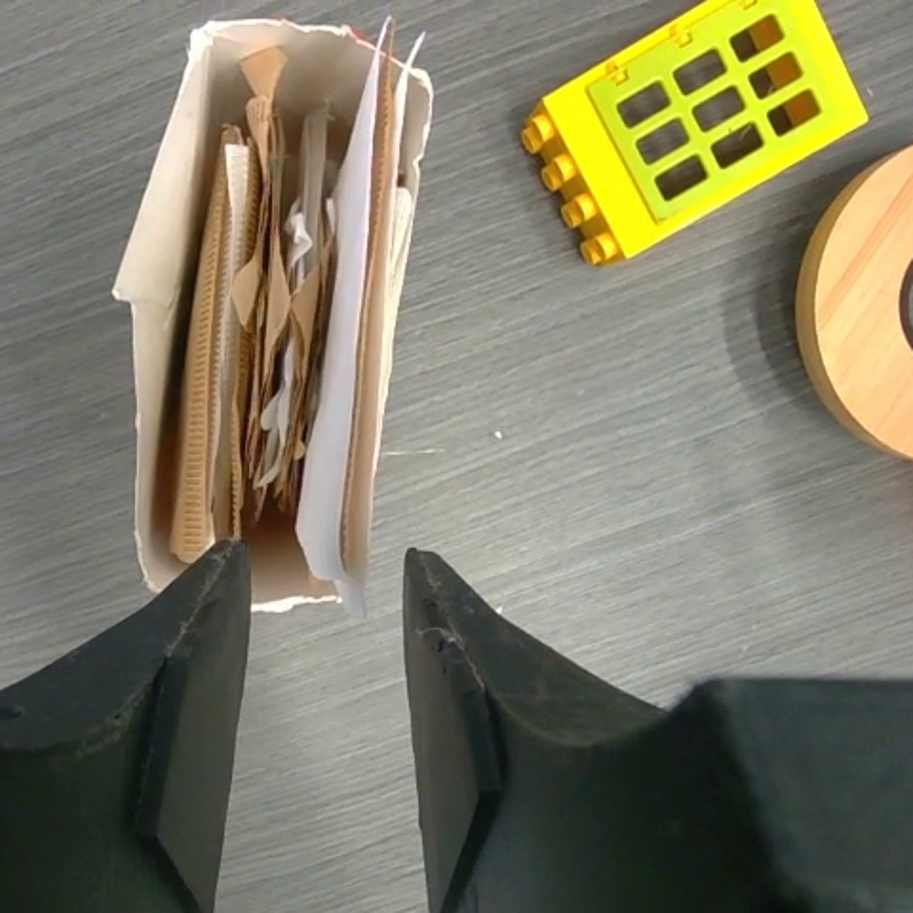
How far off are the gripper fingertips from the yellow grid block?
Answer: Approximately 24.3 cm
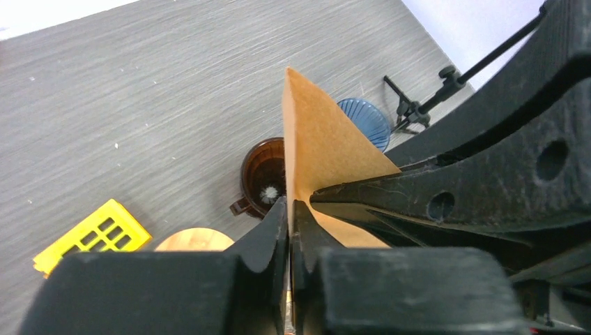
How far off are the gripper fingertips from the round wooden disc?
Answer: Approximately 26.3 cm
